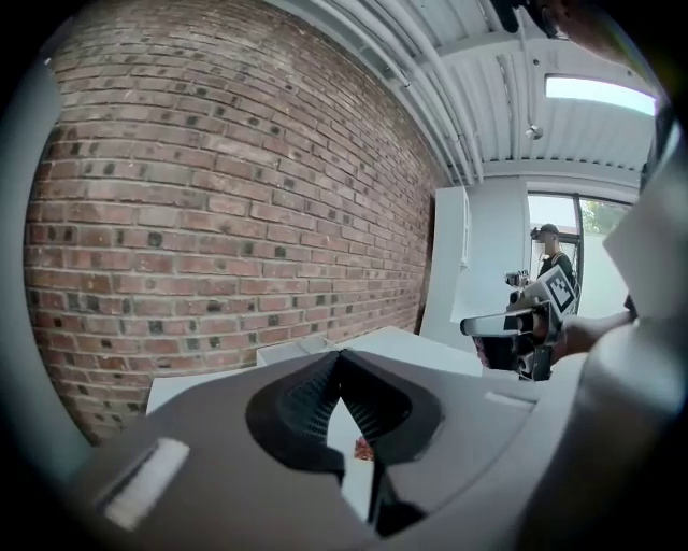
<question>I'd like the distance from the camera to the surface at (383,165).</question>
<answer>0.83 meters</answer>
<question>what depth is the surface at (428,254) at</question>
<answer>1.44 meters</answer>
<question>between the surface at (454,180) and the surface at (325,280) which is further from camera</question>
<answer>The surface at (454,180)</answer>
<question>How far is the surface at (434,280) from me, looking through this camera?</question>
<answer>1.30 meters</answer>
